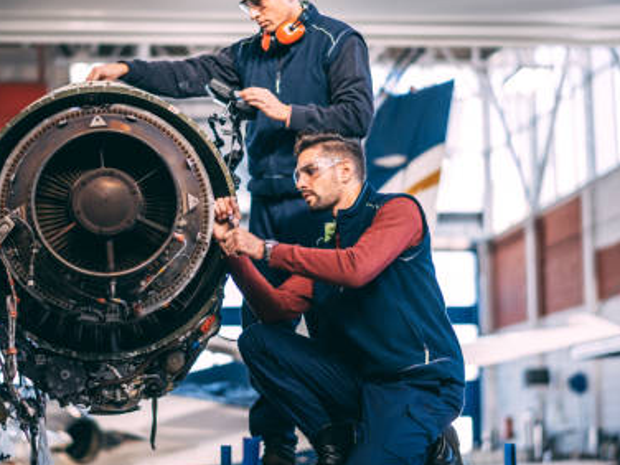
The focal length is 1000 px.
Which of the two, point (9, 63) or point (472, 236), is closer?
point (9, 63)

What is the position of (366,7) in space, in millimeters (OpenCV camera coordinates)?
(554, -2194, 9763)

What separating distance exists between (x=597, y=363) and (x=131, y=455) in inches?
537

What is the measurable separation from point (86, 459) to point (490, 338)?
6549mm

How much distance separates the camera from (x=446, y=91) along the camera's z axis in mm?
10587

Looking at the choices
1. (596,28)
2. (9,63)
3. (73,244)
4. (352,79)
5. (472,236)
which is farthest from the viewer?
(472,236)

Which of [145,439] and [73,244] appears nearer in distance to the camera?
[73,244]

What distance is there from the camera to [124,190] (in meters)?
2.81

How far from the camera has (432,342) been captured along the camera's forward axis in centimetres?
319

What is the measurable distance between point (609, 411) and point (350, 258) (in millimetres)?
19083

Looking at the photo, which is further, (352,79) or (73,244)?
(352,79)

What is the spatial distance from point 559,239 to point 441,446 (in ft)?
70.9

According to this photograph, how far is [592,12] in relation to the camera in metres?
9.97

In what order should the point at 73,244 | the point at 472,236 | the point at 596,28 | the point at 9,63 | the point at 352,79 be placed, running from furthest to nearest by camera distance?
the point at 472,236, the point at 9,63, the point at 596,28, the point at 352,79, the point at 73,244

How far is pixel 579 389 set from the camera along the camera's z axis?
21.8m

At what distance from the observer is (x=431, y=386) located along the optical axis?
317cm

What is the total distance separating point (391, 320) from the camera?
3.17 m

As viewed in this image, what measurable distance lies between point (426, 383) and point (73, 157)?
4.22 ft

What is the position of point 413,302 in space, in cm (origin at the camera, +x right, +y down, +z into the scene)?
(33, 22, 322)

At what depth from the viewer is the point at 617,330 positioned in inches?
623

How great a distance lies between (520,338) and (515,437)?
38.0 feet

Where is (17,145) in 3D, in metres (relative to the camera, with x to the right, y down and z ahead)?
(-0.85, -0.25, 2.88)

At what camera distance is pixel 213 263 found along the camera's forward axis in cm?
302
